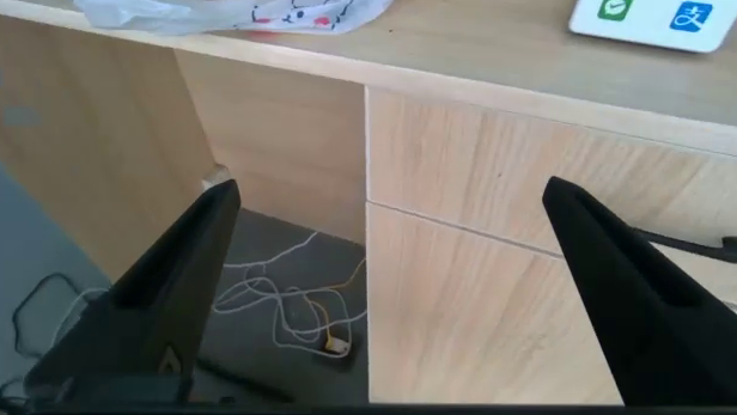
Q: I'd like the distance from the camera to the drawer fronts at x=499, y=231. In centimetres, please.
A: 35.9 cm
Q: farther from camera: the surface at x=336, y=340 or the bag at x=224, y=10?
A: the surface at x=336, y=340
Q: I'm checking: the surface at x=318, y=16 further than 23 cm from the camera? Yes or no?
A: yes
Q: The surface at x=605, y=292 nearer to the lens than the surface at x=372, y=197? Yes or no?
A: yes
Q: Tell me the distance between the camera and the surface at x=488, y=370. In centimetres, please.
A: 58.5 cm
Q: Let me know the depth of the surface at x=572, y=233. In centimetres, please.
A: 11.1 cm
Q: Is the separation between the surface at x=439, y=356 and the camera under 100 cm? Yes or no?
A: yes
